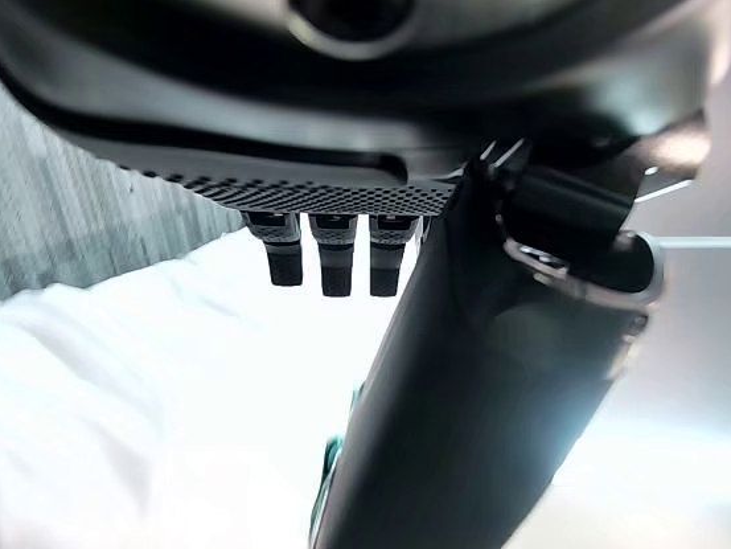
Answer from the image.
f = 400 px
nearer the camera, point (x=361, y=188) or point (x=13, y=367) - point (x=361, y=188)
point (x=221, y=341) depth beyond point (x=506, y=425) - 0.336 m
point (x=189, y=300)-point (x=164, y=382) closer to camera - point (x=164, y=382)
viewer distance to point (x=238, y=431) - 0.338 m
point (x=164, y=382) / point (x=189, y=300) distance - 0.133 m
